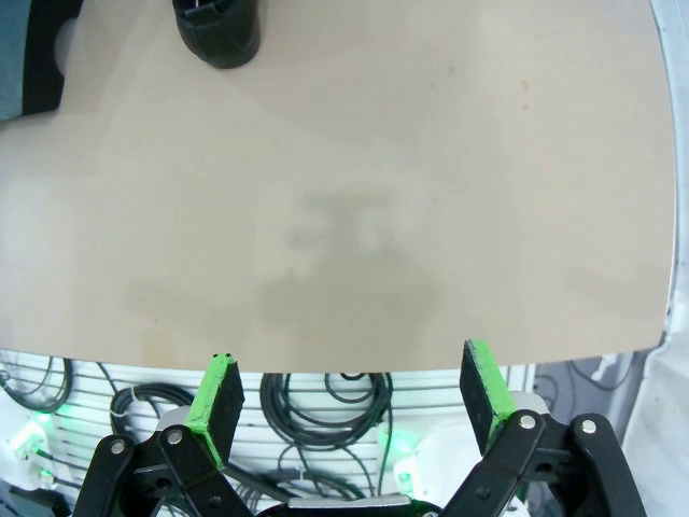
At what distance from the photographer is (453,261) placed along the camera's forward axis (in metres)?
0.36

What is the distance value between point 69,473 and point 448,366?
71.7 centimetres

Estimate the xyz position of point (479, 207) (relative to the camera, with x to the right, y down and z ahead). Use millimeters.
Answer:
(127, -60, 352)

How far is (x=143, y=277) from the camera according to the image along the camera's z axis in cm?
36.1

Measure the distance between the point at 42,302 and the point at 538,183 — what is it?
564 millimetres

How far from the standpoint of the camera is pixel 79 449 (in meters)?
0.55

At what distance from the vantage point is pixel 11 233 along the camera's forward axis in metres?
0.35

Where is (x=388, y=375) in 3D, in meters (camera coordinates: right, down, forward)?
(0.058, 0.141, 0.513)

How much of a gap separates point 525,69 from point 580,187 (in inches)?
5.27

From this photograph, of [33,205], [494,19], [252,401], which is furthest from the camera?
[252,401]

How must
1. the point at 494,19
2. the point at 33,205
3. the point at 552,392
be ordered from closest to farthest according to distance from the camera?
1. the point at 494,19
2. the point at 33,205
3. the point at 552,392

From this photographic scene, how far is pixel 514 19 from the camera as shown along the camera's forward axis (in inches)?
12.58

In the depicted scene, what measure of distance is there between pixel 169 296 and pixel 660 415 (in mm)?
1732

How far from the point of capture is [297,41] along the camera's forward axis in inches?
12.82

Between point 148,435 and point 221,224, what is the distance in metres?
0.42

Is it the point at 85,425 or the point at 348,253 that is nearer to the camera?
the point at 348,253

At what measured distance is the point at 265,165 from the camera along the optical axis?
0.34 metres

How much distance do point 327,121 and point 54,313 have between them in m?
0.38

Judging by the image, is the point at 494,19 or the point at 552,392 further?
the point at 552,392

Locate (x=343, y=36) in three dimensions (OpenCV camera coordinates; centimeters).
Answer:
(-0.1, -22.2, 32.5)

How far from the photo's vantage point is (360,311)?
1.204 ft

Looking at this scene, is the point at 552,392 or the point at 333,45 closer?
the point at 333,45

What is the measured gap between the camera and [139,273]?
0.36 m
